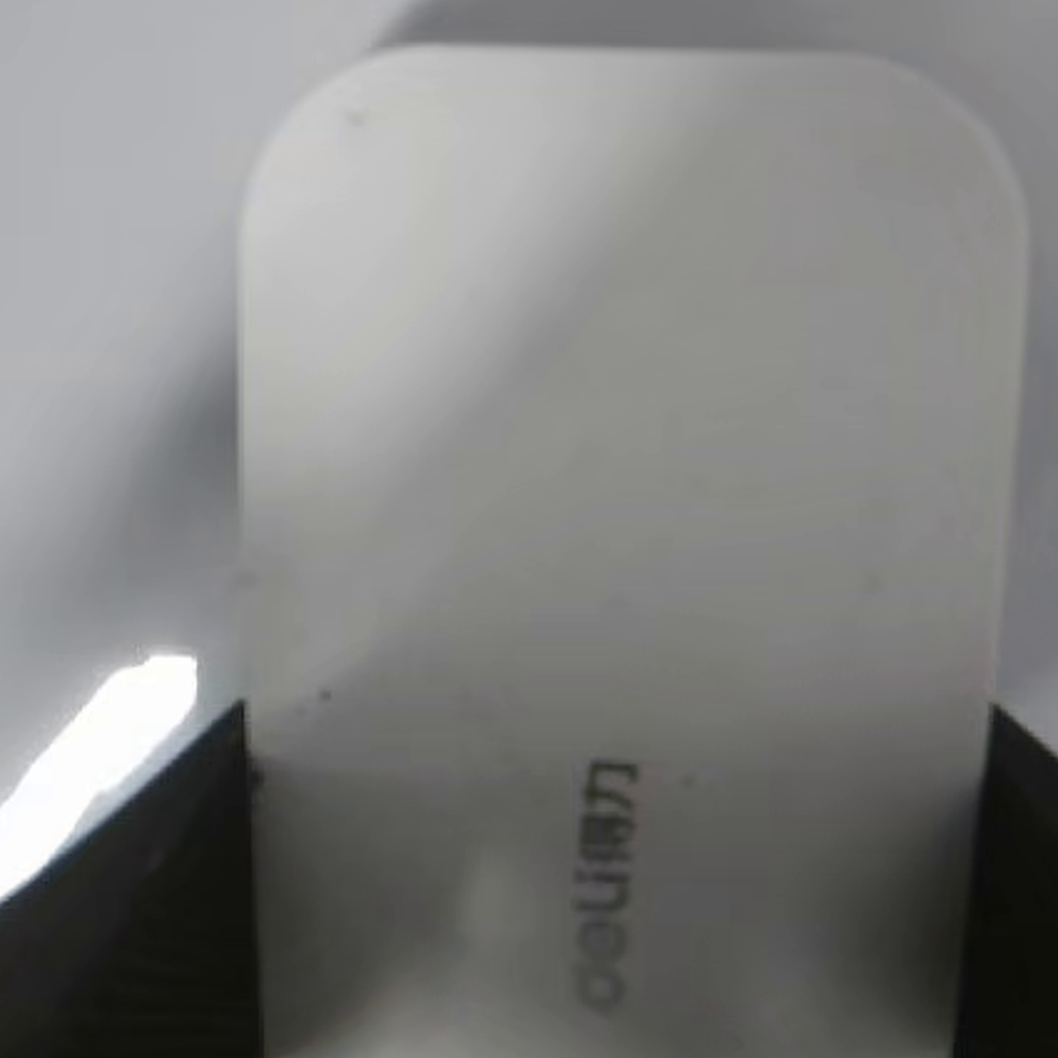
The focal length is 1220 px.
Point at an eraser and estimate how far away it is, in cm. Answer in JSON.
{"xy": [623, 591], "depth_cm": 9.4}
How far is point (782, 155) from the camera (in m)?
0.09
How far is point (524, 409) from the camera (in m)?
0.09
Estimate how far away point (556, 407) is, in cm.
9.2
